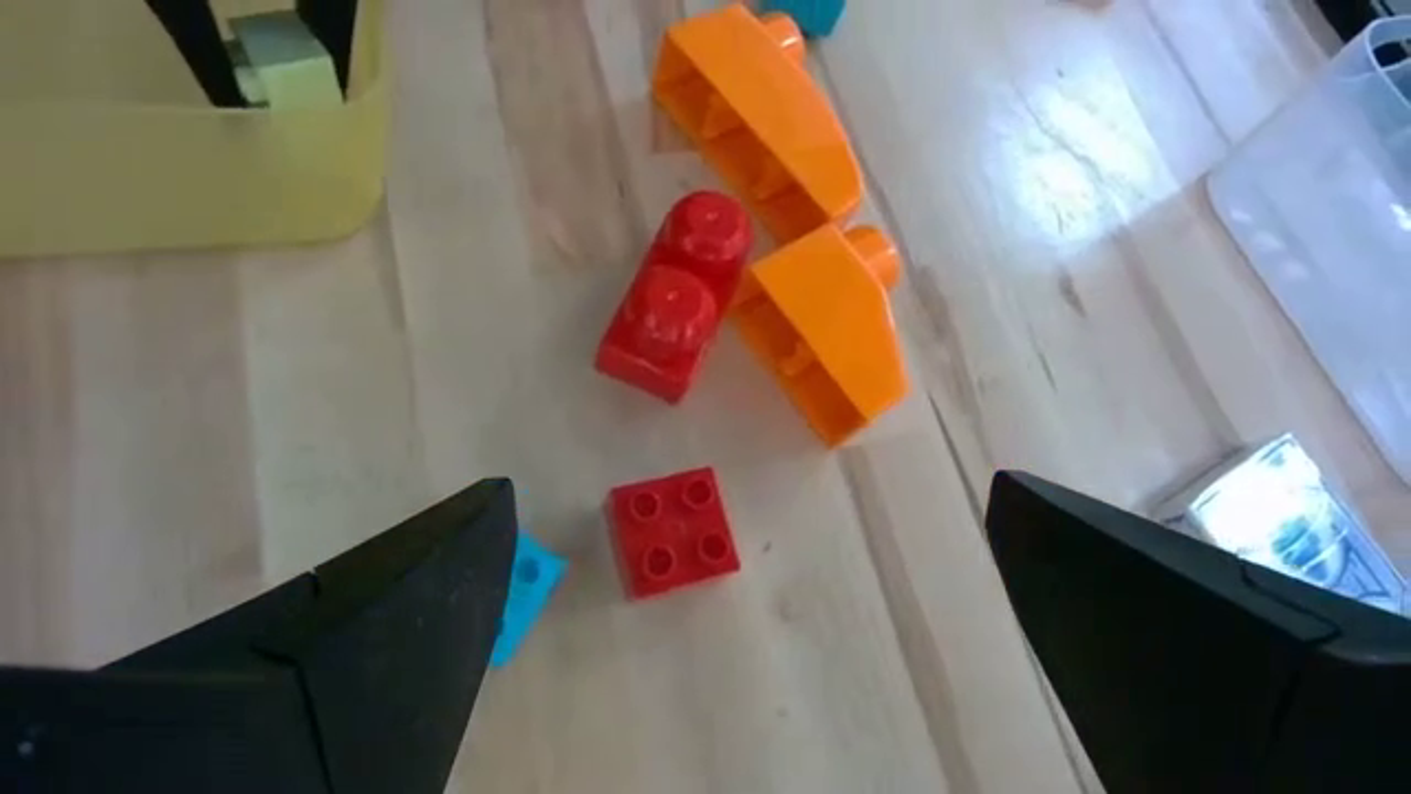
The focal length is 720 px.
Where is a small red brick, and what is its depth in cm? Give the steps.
Location: (671, 532)
Edge pixels: (614, 548), (726, 515)
Size in pixels = sqrt((726 - 614)**2 + (548 - 515)**2) = 117 px
Real size ~ 3.3 cm
Depth = focal length * real size / size in pixels = 720 * 3.3 / 117 = 20.3 cm
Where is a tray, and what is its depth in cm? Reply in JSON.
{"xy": [179, 153], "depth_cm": 18.1}
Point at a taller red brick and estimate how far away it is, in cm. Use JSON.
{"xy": [675, 298], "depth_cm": 21.4}
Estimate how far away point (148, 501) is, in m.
0.197
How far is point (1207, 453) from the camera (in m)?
0.285
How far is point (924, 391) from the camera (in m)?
0.266
